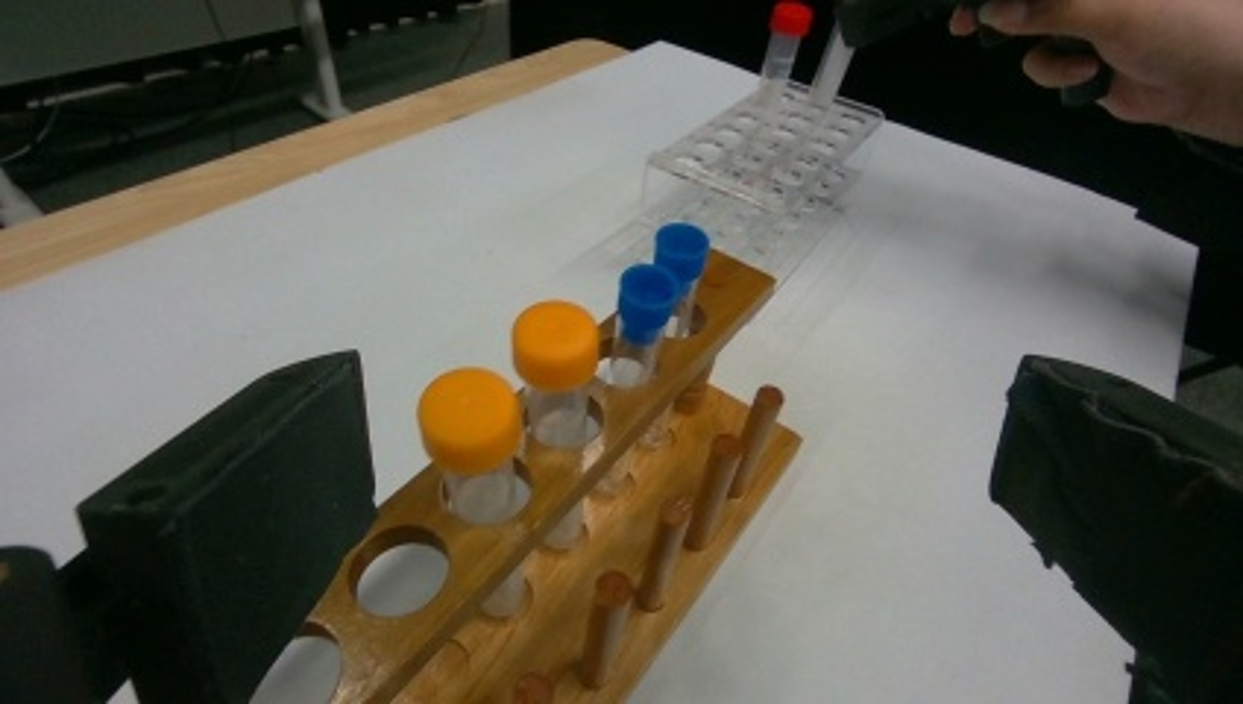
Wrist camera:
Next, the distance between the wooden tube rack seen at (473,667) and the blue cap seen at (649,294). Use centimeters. 12.8 centimeters
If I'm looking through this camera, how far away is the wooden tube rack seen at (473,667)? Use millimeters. 198 millimeters
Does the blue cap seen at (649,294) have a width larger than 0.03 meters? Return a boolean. false
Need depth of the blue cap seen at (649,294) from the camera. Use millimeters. 176 millimeters
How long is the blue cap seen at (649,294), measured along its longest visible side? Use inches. 0.8 inches
